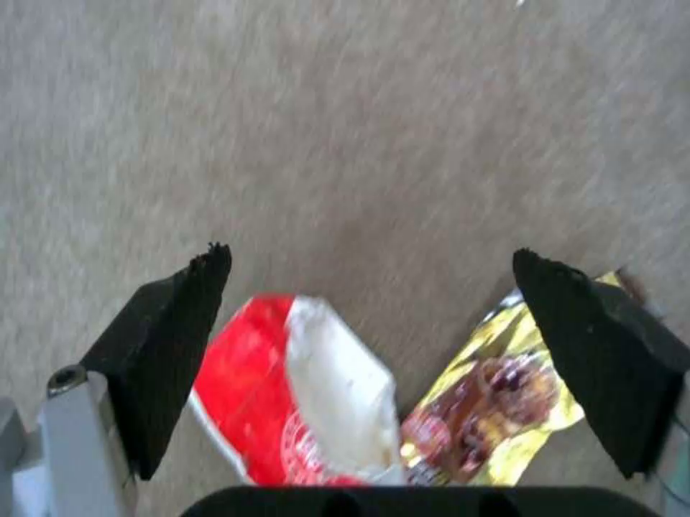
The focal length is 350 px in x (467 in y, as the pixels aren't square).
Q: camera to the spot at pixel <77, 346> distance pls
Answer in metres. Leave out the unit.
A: 0.256
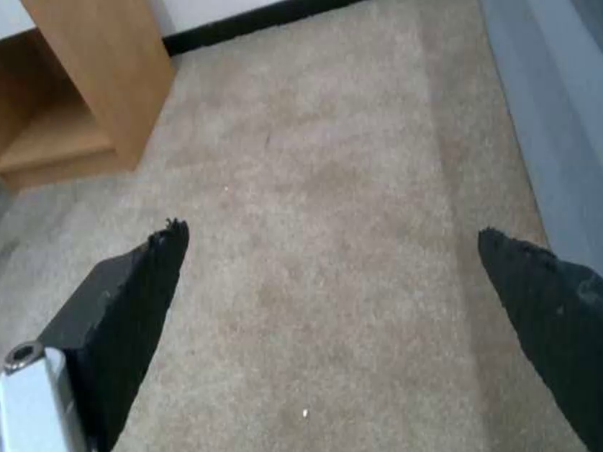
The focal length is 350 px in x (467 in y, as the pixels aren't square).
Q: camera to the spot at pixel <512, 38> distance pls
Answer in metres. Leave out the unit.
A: 0.576
